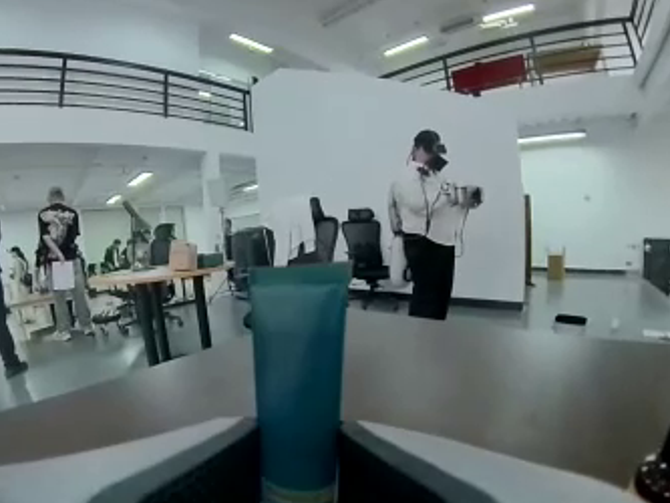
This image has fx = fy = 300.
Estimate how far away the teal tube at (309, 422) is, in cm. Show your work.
True size ~ 2.7 cm
Endpoints: (258, 422), (341, 422)
Size in the image = 341 - 258 = 83 px
Distance from the camera = focal length * true size / size in the image = 300 * 2.7 / 83 = 9.8 cm
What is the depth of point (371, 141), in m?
3.476
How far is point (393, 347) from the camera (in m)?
0.353
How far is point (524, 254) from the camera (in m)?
2.649
